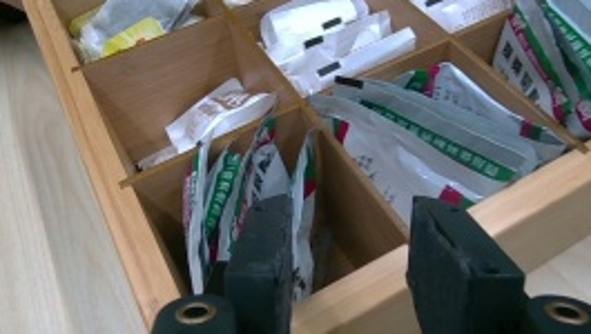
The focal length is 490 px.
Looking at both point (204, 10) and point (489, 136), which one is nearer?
point (489, 136)

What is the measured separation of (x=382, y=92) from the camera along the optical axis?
0.172m

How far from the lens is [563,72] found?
0.169 metres

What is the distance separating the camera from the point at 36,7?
23.9cm

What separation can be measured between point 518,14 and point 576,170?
7.4 centimetres

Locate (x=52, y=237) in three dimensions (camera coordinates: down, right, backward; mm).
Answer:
(36, -123, -246)

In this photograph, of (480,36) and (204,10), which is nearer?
(480,36)

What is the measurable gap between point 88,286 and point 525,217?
0.626ft

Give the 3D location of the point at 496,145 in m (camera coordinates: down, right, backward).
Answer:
(-0.007, 0.067, -0.160)

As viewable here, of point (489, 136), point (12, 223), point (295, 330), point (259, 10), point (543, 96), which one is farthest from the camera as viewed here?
point (12, 223)

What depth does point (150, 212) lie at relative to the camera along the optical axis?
0.174m

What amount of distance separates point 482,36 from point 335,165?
9.2 centimetres

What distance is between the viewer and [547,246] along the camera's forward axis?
19.4cm

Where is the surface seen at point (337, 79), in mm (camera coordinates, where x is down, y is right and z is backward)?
(-31, 15, -175)

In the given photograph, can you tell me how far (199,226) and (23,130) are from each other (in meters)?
0.207

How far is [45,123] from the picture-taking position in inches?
11.69

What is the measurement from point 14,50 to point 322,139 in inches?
10.78

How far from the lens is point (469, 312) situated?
0.070 m

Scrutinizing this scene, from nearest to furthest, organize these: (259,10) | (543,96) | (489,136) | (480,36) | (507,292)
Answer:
1. (507,292)
2. (489,136)
3. (543,96)
4. (480,36)
5. (259,10)

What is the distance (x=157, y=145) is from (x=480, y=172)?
164 mm

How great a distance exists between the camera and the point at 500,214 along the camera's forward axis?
0.148 metres

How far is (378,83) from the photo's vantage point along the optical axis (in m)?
0.178

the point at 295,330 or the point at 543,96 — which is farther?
the point at 543,96
